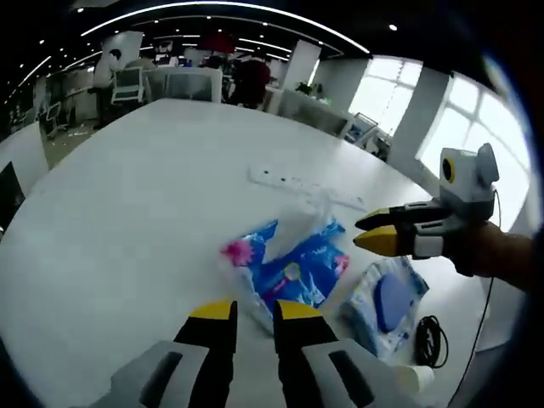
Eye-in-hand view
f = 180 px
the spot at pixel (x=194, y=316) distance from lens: 79 mm
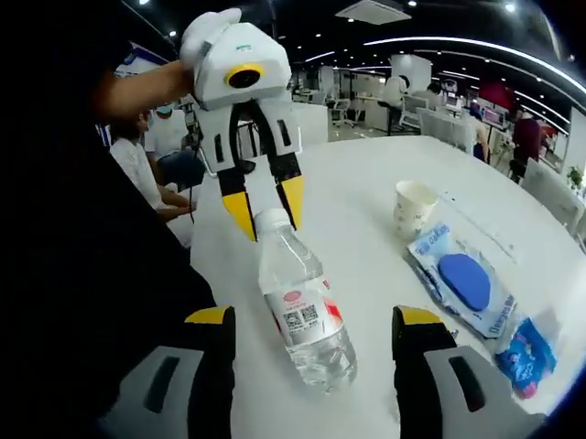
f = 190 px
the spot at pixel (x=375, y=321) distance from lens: 214 mm
